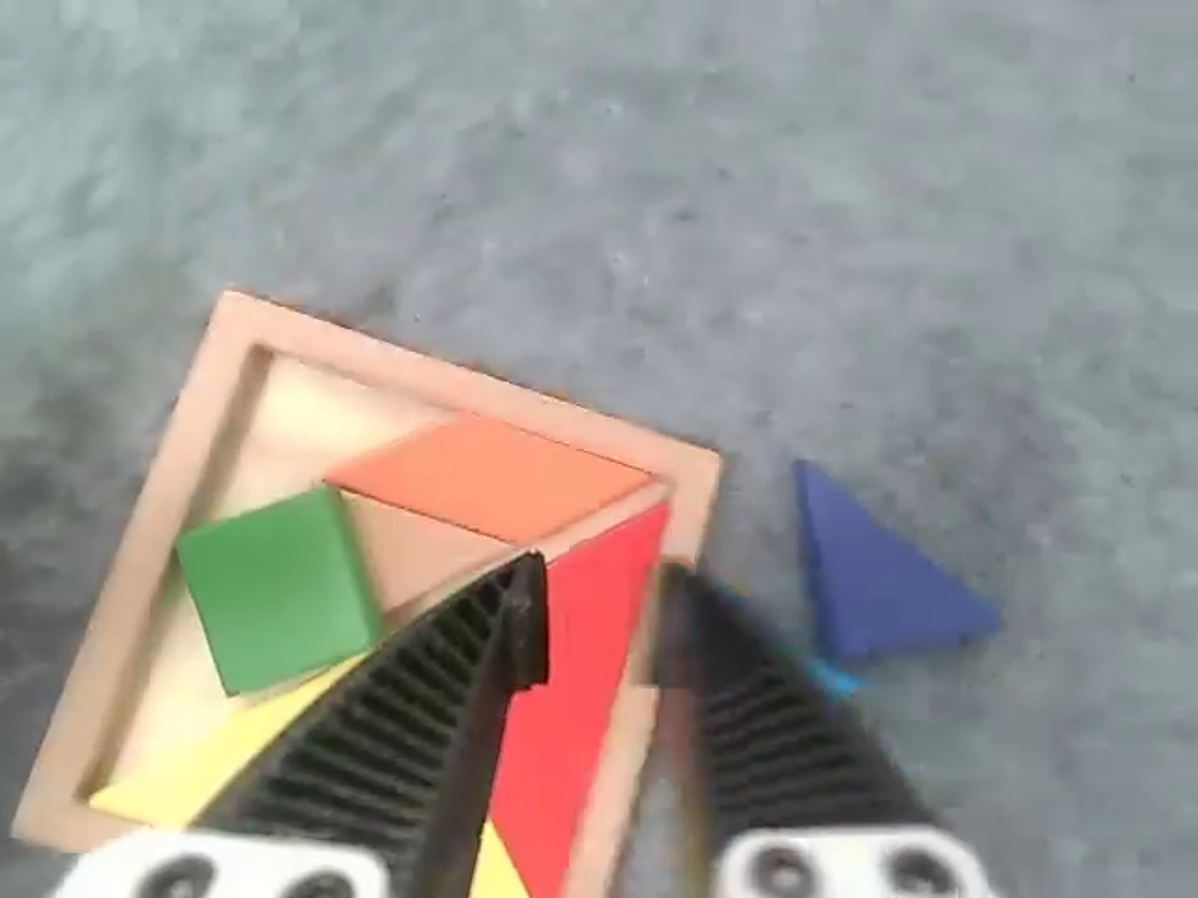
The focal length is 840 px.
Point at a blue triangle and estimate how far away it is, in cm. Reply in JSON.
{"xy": [871, 571], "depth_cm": 20.8}
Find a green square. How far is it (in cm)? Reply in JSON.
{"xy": [277, 586], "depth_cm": 18.2}
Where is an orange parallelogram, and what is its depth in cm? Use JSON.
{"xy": [496, 477], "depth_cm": 19.5}
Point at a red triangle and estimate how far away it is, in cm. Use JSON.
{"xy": [584, 702], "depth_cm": 19.3}
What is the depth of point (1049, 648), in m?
0.220
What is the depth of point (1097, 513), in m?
0.229
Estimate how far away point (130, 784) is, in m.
0.176
